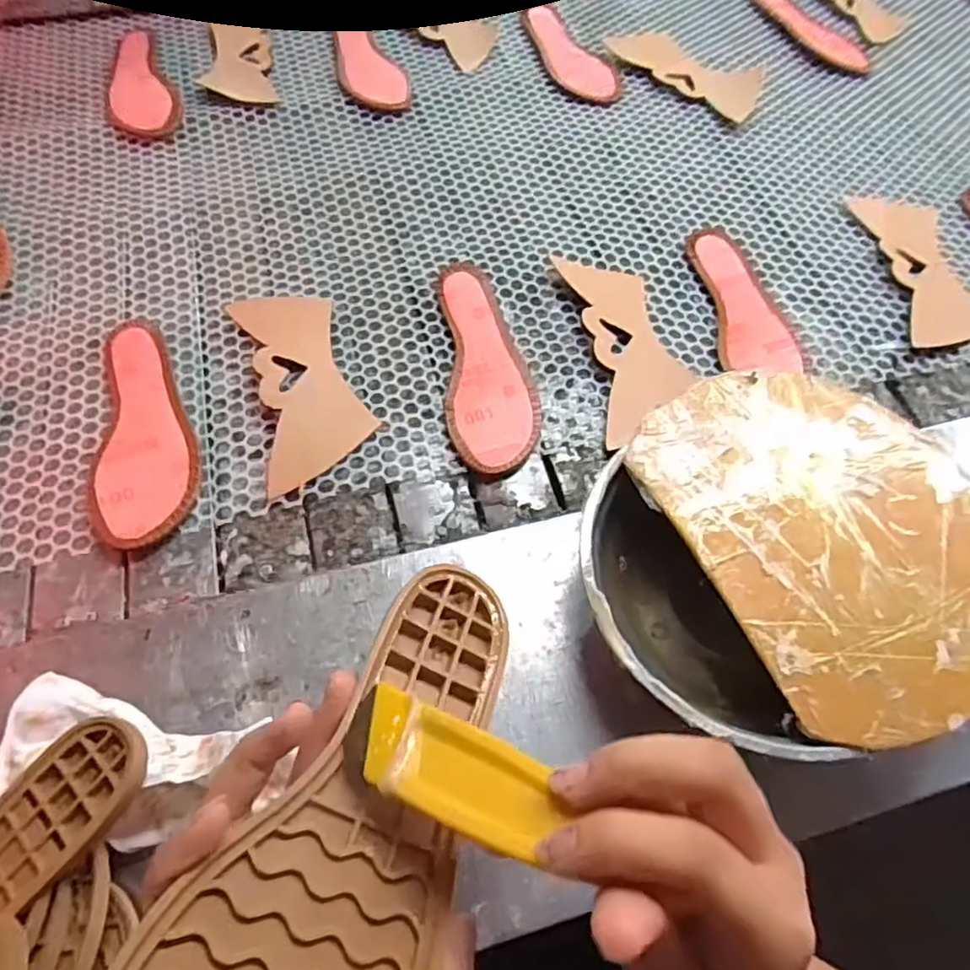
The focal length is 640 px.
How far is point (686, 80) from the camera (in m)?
0.792
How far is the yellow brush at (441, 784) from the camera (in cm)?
22.0
